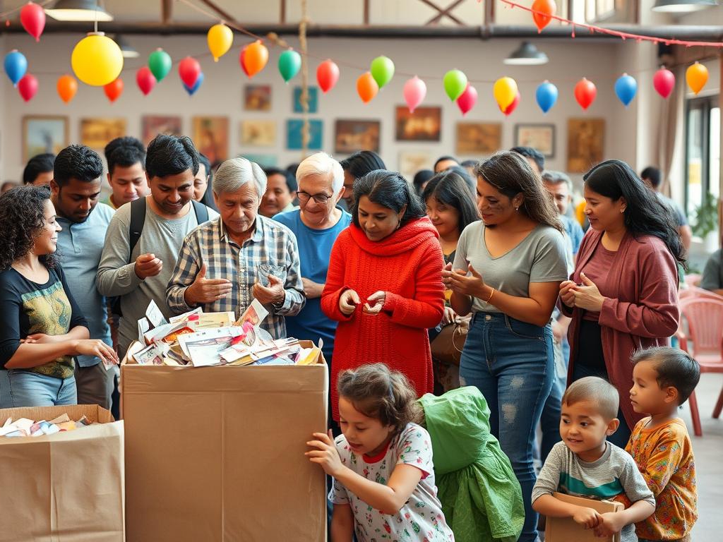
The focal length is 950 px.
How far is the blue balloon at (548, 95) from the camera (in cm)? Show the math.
Edges: (546, 81), (546, 113)
Physical size ≈ 28.5 cm
Apparent size = 113 - 81 = 32 px
Depth = focal length · physical size / apparent size = 950 · 28.5 / 32 = 846.1 cm
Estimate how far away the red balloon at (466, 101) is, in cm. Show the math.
Edges: (476, 90), (459, 111)
Physical size ≈ 23.7 cm
Apparent size = √((476 - 459)² + (111 - 90)²) = 27 px
Depth = focal length · physical size / apparent size = 950 · 23.7 / 27 = 833.9 cm
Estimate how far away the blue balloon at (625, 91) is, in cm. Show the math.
Edges: (625, 73), (625, 105)
Physical size ≈ 27.9 cm
Apparent size = 105 - 73 = 32 px
Depth = focal length · physical size / apparent size = 950 · 27.9 / 32 = 828.3 cm
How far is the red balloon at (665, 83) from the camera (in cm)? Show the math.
Edges: (664, 67), (664, 98)
Physical size ≈ 25.6 cm
Apparent size = 98 - 67 = 31 px
Depth = focal length · physical size / apparent size = 950 · 25.6 / 31 = 784.5 cm
